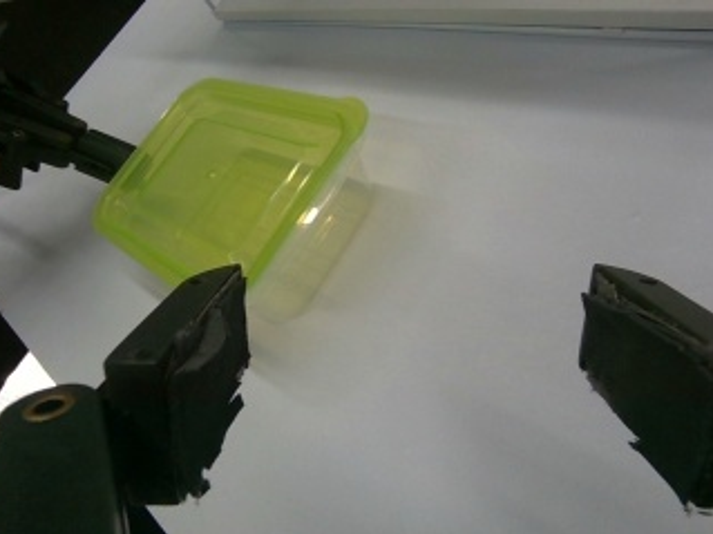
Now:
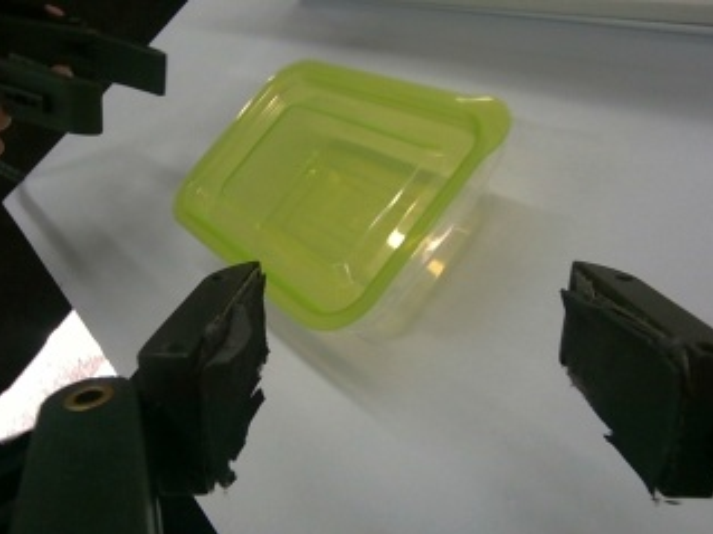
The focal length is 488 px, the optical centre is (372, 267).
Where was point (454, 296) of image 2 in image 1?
[345, 275]
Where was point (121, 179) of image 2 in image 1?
[52, 205]
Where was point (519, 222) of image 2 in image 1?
[398, 205]
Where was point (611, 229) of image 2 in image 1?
[470, 202]
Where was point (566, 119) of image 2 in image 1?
[435, 112]
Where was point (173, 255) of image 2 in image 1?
[101, 270]
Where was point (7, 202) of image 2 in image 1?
out of view
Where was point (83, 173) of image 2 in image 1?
[15, 203]
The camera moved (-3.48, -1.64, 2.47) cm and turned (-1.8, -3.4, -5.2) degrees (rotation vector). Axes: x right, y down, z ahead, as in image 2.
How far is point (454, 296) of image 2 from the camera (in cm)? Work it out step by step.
Match in image 1: (345, 275)
Lens distortion: small
Corrected for the turn = (345, 275) rotated by (1.8, 3.4, 5.2) degrees = (374, 259)
Parallax in x = 374 - 454 = -80 px
Pixels from centre = 374 - 372 = 2 px
Depth = (focal length * move right - pixels from centre * move ahead) / parallax = (488 * (-3.48) - 2 * 2.47) / (-80) = (-1698.24 - 4.94) / (-80) = -1703.18 / (-80) = 21.3 cm
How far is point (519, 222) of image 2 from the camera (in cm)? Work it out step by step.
Match in image 1: (398, 205)
Lens distortion: small
Corrected for the turn = (398, 205) rotated by (1.8, 3.4, 5.2) degrees = (434, 193)
Parallax in x = 434 - 519 = -85 px
Pixels from centre = 434 - 372 = 62 px
Depth = (focal length * move right - pixels from centre * move ahead) / parallax = (488 * (-3.48) - 62 * 2.47) / (-85) = (-1698.24 - 153.14) / (-85) = -1851.38 / (-85) = 21.8 cm
